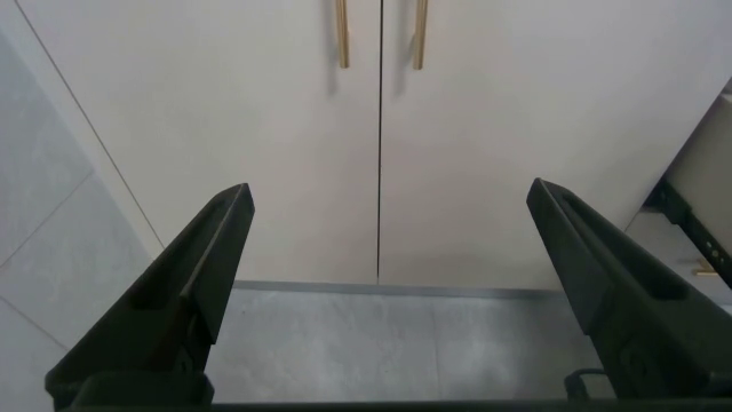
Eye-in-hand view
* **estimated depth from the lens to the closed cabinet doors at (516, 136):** 45.7 cm
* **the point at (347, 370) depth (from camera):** 67.8 cm
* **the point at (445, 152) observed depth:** 47.4 cm
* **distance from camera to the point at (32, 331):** 45.2 cm
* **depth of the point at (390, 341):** 70.8 cm
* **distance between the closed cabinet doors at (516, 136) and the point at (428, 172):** 11.6 cm
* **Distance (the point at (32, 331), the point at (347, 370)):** 45.9 cm
